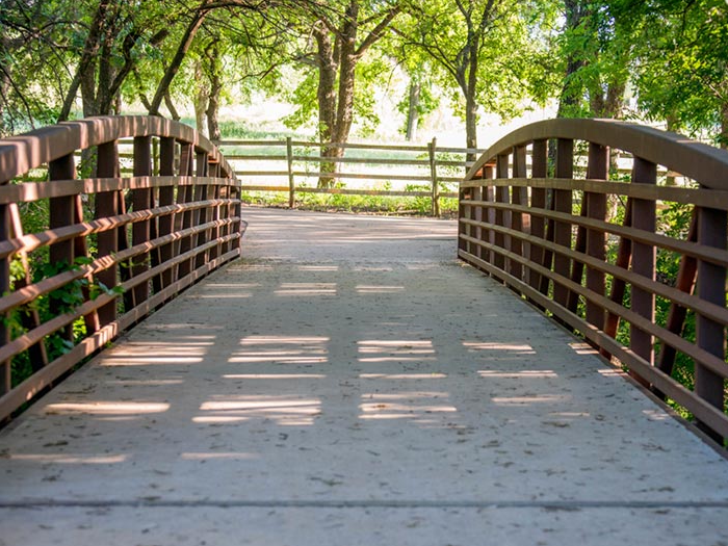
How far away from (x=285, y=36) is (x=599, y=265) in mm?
7603

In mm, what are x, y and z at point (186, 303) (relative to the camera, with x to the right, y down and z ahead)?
(-1359, 231, 7793)

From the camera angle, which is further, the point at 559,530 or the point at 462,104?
the point at 462,104

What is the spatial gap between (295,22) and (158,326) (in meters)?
5.31

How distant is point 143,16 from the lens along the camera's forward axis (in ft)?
34.3

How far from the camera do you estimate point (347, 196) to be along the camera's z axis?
24.2m

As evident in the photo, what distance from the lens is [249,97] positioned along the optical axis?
1301 inches

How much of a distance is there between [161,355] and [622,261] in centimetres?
262

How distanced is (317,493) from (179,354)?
250 centimetres

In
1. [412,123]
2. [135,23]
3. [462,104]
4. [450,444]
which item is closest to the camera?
[450,444]

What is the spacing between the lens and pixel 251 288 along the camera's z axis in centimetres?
886

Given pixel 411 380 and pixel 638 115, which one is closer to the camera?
pixel 411 380

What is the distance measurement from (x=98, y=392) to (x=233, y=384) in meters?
0.65

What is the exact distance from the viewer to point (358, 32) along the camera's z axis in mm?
27735

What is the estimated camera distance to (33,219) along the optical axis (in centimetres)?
772

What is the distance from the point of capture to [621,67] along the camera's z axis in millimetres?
13766

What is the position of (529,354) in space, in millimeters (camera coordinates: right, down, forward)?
(961, 470, 5922)

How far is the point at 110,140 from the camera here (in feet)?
18.5

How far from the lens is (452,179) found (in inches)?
893

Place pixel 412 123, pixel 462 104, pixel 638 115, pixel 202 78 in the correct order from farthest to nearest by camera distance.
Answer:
1. pixel 412 123
2. pixel 462 104
3. pixel 202 78
4. pixel 638 115

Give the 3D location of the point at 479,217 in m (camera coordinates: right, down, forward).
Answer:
(1.26, -0.60, 11.08)

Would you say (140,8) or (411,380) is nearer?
(411,380)

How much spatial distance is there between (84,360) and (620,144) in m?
3.24
